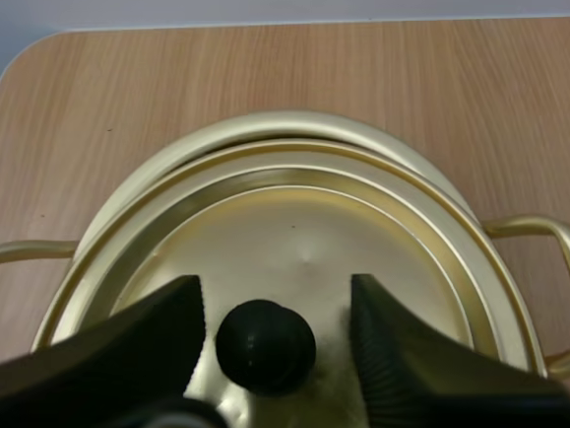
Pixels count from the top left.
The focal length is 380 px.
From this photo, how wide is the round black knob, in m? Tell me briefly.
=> Somewhere near 0.028 m.
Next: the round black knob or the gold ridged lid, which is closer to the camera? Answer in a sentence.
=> It looks like the round black knob is nearer.
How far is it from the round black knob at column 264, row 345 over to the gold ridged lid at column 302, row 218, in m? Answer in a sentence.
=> I get 0.050 m.
